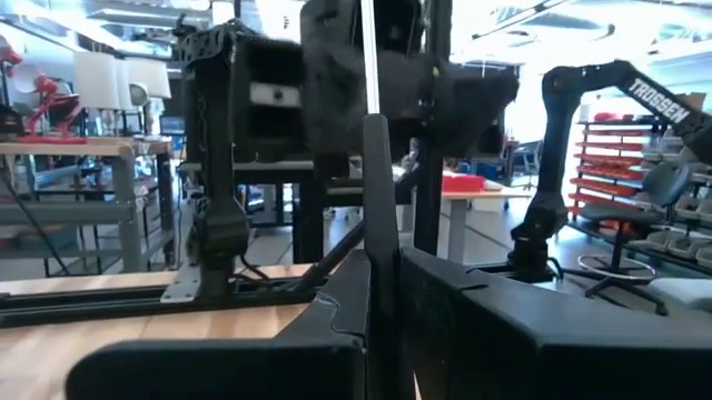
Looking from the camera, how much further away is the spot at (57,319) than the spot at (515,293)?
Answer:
1.5 ft
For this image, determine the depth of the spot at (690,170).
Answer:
7.8 ft
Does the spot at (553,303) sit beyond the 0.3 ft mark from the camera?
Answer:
no
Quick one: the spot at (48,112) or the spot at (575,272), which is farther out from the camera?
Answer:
the spot at (575,272)
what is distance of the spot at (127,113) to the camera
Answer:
6.2 ft
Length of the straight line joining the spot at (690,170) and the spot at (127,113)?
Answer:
11.4 ft
